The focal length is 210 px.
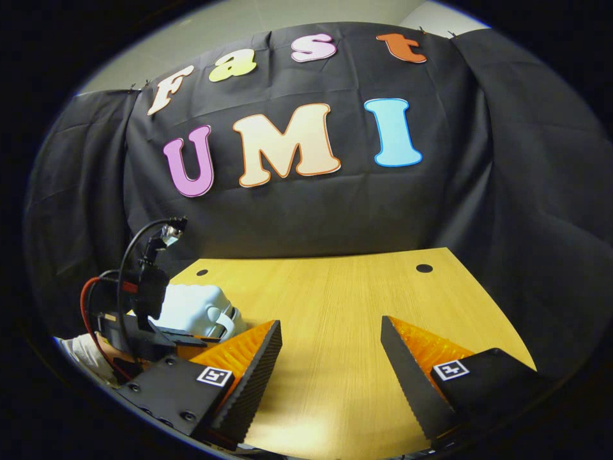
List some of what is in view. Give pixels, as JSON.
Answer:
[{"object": "suitcase", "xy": [197, 310]}]

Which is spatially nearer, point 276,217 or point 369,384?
point 369,384

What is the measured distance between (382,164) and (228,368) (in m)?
0.763

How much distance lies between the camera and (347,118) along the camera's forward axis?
0.649m

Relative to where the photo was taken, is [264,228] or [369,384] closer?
[369,384]

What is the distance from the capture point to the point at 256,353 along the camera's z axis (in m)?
0.099

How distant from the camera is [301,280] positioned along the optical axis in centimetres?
67.0

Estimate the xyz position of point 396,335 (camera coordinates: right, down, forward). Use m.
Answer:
(0.059, 0.081, 0.112)

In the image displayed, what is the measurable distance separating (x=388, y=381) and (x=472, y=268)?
0.799 metres

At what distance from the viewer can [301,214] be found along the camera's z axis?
78.3cm

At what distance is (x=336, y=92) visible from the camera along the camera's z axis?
2.036ft

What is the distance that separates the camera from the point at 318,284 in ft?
2.084

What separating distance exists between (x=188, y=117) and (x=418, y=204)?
1.097 m

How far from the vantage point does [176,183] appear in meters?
0.788

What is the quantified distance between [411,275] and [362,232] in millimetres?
270

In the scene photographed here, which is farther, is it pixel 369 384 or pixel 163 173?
pixel 163 173

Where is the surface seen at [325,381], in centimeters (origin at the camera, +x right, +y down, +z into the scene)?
(2.7, 33.3, 29.4)

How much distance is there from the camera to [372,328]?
0.422m
